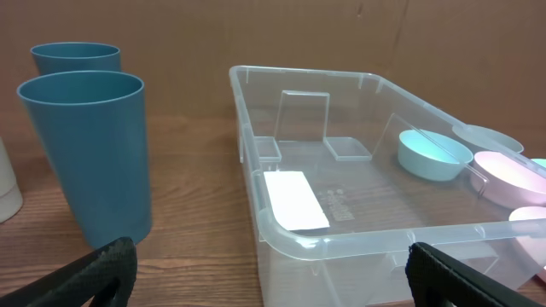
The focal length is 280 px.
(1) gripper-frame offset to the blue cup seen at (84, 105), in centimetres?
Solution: Left 13.4 cm / up 1.8 cm / forward 11.8 cm.
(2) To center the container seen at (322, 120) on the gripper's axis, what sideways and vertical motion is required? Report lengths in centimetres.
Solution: Right 8.8 cm / down 9.6 cm.
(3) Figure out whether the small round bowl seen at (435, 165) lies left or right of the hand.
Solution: Right.
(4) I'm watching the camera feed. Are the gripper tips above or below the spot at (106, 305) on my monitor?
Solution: Above.
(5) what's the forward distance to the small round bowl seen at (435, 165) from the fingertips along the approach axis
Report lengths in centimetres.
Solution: Approximately 24.6 cm.
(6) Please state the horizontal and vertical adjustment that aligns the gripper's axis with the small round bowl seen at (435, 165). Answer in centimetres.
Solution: Right 21.1 cm / down 10.0 cm.
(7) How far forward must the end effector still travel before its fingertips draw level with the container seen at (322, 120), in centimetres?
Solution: Approximately 41.3 cm.
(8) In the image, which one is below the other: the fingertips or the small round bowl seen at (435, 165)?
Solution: The fingertips.
